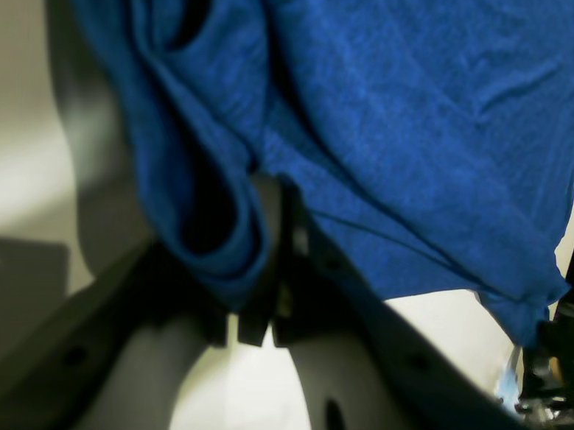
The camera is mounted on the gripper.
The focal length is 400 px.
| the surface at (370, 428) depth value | 66 mm |
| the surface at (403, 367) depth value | 63 mm |
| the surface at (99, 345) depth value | 61 mm |
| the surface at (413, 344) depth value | 69 mm |
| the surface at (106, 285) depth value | 75 mm |
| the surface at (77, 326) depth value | 64 mm |
